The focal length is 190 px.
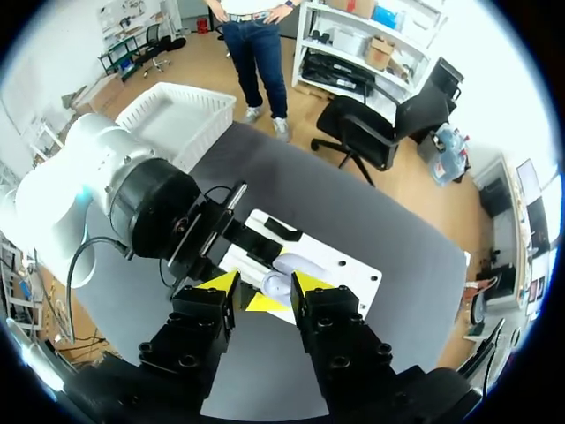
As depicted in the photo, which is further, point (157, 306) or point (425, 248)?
point (425, 248)

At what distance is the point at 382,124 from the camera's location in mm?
1009

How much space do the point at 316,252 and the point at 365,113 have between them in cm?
112.8

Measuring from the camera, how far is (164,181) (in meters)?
0.096

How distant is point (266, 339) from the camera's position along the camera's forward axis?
27.5 cm

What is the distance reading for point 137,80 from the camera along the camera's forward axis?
6.305ft

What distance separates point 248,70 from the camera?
1053mm

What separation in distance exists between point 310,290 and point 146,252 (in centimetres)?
10.7

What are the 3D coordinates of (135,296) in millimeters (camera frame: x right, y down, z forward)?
(-288, 190, 281)

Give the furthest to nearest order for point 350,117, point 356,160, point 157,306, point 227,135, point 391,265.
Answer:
1. point 356,160
2. point 350,117
3. point 227,135
4. point 391,265
5. point 157,306

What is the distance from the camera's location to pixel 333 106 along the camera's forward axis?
1.024 meters

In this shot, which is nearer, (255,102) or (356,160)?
(356,160)

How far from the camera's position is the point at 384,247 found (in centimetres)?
34.8

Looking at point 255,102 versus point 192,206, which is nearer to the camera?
point 192,206

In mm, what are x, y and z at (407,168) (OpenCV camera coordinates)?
(1275, -358, 1404)

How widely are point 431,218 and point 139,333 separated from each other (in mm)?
1965

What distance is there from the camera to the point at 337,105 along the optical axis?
40.66 inches

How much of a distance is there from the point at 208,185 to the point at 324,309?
36.5 cm

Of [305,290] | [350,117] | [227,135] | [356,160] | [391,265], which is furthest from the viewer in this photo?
[356,160]

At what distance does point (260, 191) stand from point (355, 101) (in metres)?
1.158

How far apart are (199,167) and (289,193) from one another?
21.3 centimetres

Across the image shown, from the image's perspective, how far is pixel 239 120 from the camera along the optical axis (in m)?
1.495

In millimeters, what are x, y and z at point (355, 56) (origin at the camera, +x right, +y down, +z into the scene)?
(725, -1304, 1119)
